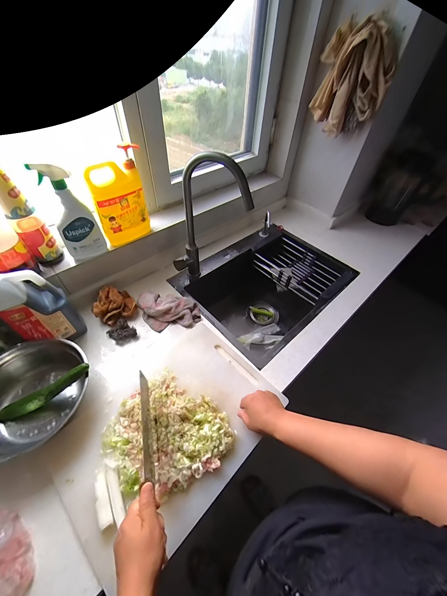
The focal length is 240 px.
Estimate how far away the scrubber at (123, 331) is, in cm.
69.0
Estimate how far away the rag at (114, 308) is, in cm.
72.2
